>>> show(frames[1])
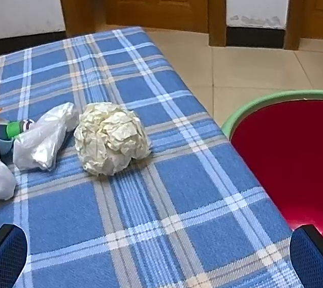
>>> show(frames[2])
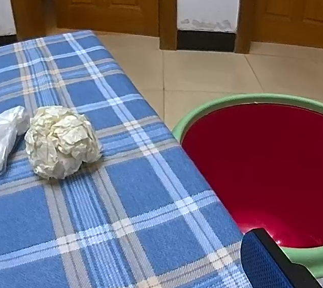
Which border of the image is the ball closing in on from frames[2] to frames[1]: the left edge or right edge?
right edge

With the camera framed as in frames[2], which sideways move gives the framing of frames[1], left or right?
left

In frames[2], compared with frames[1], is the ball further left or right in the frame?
left

